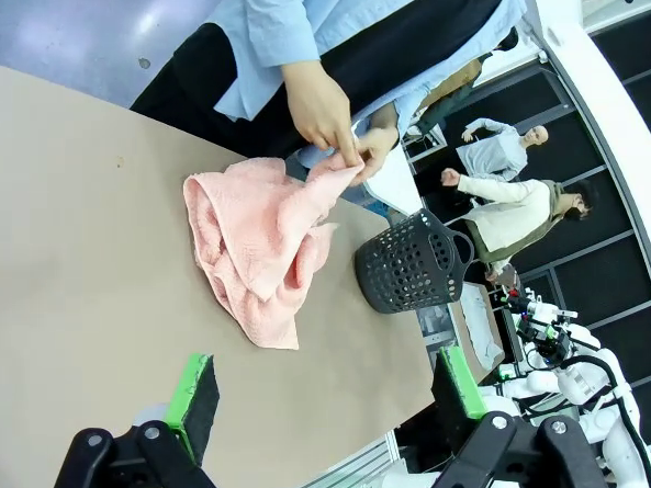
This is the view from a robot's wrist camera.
The camera is separated from the spot at column 8, row 177 by 343 mm.
From the lens, the spot at column 455, row 275 is about 988 mm away.
The range from the camera to the spot at column 55, row 366 is 330 mm.
Looking at the spot at column 341, row 64 and the spot at column 43, row 360, the one further back is the spot at column 341, row 64.
Measured from the camera, the spot at column 202, row 184 is 588 mm away.
The depth at the spot at column 370, row 60 is 639 mm.
The direct distance between the spot at column 202, row 184 and the spot at column 341, row 64 works out to 310 mm.
